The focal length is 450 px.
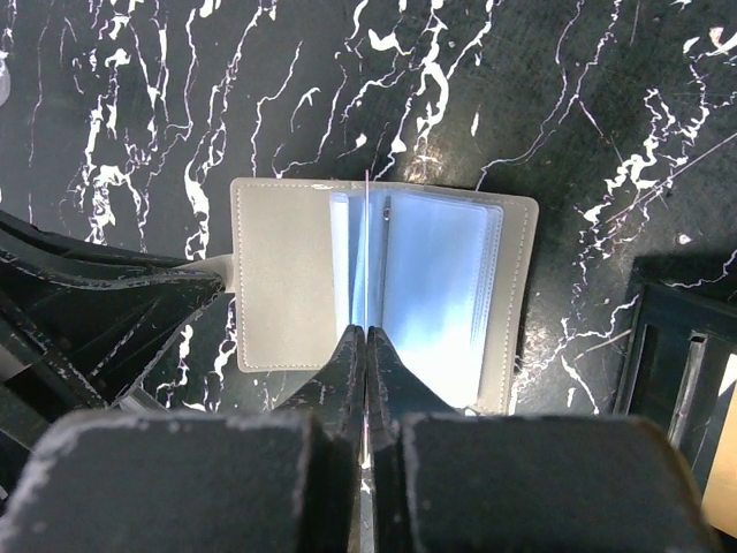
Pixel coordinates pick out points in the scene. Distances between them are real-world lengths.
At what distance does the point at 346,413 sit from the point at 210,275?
168 millimetres

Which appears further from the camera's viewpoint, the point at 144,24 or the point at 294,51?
the point at 144,24

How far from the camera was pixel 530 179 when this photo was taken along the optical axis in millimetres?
206

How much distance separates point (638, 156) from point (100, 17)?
0.326 metres

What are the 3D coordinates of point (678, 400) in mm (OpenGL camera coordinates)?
(113, -44, -164)

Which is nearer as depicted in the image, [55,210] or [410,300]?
[410,300]

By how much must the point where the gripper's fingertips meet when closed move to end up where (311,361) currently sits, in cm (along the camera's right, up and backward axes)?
(-3.5, -2.8, -11.9)

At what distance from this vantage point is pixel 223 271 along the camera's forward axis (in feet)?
0.793

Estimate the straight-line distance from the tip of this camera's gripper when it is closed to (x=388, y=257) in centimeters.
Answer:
8.2

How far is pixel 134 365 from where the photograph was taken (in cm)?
20.2

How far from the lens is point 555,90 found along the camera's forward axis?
0.194 metres

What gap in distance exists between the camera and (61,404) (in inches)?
6.68

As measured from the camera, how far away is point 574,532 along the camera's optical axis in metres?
0.029

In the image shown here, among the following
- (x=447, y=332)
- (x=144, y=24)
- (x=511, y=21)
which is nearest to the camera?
(x=511, y=21)

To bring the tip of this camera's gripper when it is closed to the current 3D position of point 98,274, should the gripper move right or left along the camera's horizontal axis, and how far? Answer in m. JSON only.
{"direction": "left", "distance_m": 0.103}

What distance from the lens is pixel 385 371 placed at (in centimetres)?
10.3

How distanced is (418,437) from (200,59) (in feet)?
0.953

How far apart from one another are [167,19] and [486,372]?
27.6 centimetres

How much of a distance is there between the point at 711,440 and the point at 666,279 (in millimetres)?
70

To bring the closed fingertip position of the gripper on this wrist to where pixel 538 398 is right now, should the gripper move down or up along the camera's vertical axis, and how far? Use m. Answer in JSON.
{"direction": "down", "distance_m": 0.040}

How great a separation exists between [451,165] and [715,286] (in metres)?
0.125

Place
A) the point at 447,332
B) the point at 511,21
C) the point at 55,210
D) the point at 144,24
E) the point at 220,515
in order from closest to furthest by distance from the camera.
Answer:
the point at 220,515
the point at 511,21
the point at 447,332
the point at 144,24
the point at 55,210

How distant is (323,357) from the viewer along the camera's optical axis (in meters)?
0.266

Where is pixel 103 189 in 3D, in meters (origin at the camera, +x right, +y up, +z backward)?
(-0.197, 0.067, -0.326)

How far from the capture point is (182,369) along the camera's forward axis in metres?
0.337

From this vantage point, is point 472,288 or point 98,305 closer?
point 98,305

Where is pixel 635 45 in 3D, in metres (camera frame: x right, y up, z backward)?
(0.105, 0.095, -0.179)
